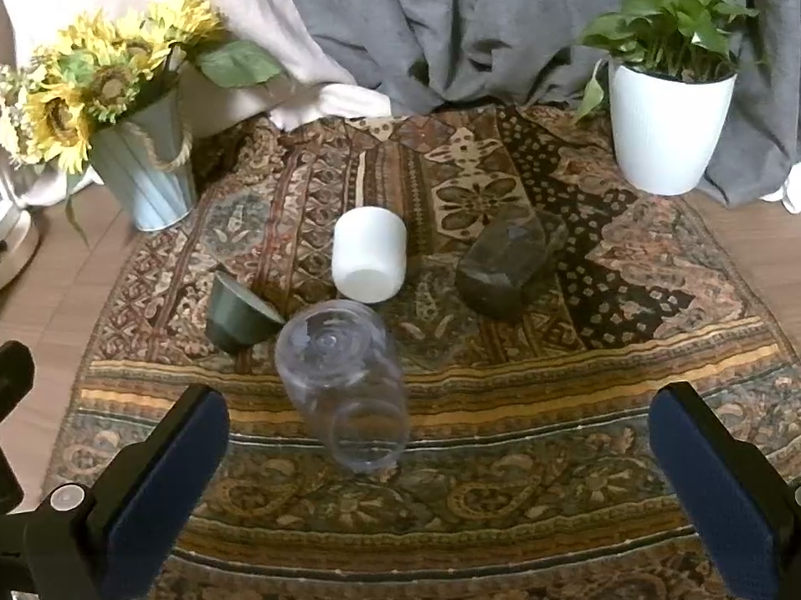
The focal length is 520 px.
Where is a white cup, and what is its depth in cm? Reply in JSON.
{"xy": [368, 252], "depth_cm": 43.6}
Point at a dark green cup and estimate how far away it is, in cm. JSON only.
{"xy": [237, 309], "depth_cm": 39.6}
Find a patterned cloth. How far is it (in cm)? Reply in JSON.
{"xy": [515, 467], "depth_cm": 33.1}
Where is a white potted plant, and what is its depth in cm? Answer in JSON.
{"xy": [668, 118], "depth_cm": 46.6}
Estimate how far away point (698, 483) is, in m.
0.082
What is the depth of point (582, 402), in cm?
36.5
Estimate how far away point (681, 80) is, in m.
0.466
